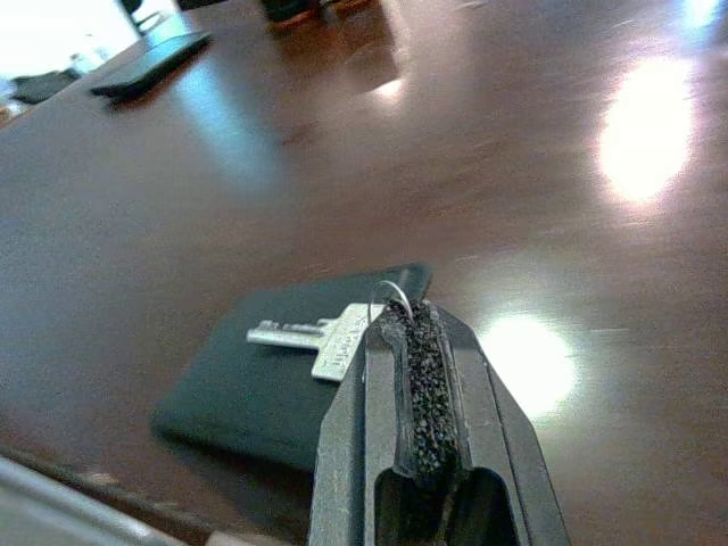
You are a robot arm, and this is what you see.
Okay, pixel (646, 377) versus pixel (509, 184): which one's closer to the camera?
=> pixel (646, 377)
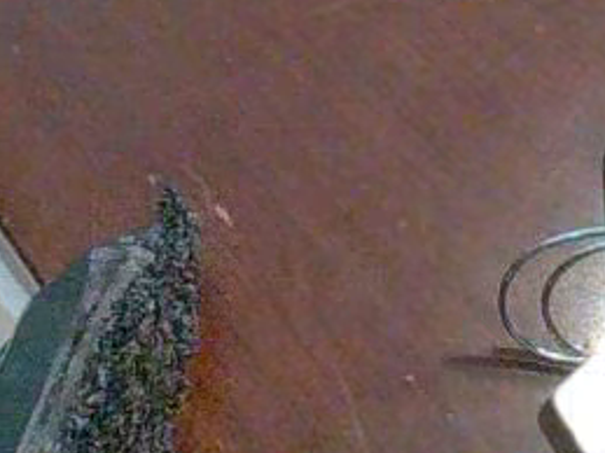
Okay, pixel (300, 302) versus pixel (59, 335): which one's closer to the camera?
=> pixel (59, 335)
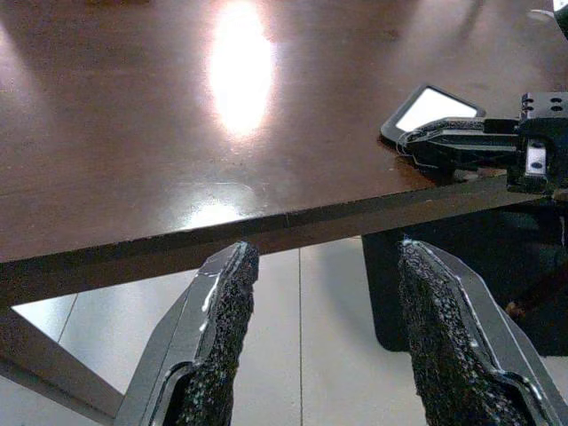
Okay, pixel (235, 358) versus the phone @ (431, 111): which one's closer to the camera?
=> pixel (235, 358)
